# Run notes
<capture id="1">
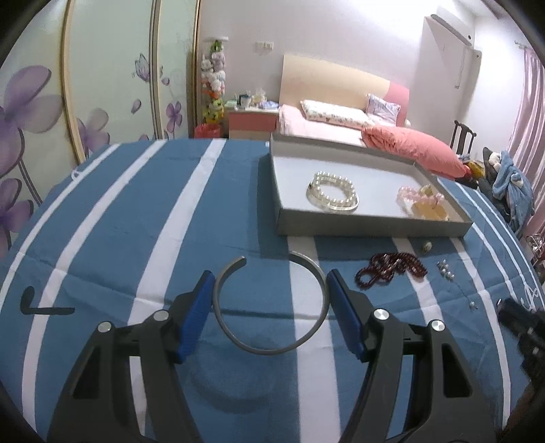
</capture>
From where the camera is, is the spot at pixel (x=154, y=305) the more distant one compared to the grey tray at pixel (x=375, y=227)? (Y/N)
N
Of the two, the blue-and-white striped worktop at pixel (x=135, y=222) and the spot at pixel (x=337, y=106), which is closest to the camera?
The blue-and-white striped worktop at pixel (x=135, y=222) is closer.
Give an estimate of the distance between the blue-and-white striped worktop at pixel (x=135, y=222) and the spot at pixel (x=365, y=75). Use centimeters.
The distance is about 235.1 cm.
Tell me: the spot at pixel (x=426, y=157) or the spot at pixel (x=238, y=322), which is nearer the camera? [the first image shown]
The spot at pixel (x=238, y=322) sits closer.
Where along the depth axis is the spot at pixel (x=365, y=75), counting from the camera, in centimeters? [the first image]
161.1 cm.
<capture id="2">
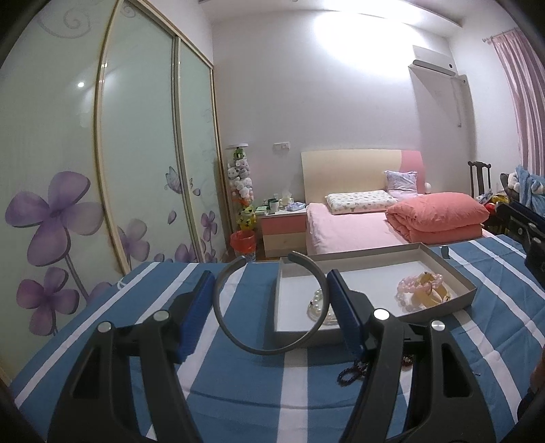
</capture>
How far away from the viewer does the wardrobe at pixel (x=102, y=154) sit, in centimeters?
I'd estimate 63.5 cm.
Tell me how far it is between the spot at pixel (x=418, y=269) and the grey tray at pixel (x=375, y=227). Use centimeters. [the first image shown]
7.2 cm
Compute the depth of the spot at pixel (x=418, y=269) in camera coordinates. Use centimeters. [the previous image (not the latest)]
Depth: 18.6 cm.
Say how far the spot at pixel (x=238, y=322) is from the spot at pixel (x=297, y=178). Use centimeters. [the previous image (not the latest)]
Looks like 21.6 cm.
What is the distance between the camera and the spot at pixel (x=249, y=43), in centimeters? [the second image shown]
It's roughly 181.4 cm from the lens.
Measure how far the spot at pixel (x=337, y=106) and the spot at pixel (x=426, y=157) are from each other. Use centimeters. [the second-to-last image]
Close to 114.0 cm.
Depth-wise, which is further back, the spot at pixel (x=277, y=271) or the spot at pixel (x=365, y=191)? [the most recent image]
The spot at pixel (x=365, y=191) is the more distant one.
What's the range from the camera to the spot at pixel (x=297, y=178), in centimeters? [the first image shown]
The depth is 29.6 cm.
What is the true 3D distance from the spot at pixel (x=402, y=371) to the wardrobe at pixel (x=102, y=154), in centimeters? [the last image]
I get 109.3 cm.
